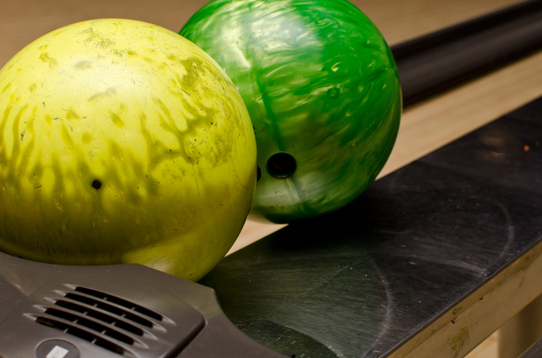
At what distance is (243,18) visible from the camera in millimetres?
690

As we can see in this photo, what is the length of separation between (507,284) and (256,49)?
38 cm

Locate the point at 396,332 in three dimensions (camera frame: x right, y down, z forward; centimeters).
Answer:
(11, 14, 65)

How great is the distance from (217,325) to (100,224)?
0.40 ft

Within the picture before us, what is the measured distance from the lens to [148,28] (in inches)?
23.1

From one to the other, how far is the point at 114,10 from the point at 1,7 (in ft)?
2.05

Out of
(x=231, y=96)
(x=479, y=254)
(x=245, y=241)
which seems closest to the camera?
(x=231, y=96)

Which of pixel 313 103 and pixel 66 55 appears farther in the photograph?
pixel 313 103

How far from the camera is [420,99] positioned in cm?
117

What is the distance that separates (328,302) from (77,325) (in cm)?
29

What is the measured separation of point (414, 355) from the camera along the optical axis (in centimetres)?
66

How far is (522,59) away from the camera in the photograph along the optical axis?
138cm

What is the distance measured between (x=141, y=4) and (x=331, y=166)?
3.36 metres

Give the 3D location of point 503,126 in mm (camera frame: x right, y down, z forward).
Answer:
(368, -83, 1146)

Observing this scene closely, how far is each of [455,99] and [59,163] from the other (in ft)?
7.69

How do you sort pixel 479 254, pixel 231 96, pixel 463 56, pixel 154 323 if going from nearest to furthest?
pixel 154 323 < pixel 231 96 < pixel 479 254 < pixel 463 56

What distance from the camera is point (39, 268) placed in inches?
21.5

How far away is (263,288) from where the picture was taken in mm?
718

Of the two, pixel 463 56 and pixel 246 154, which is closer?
pixel 246 154

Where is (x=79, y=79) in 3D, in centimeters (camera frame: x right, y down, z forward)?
(-14, -7, 53)

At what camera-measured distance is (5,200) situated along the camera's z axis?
542mm

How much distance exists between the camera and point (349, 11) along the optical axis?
716mm

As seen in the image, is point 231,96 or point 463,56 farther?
point 463,56
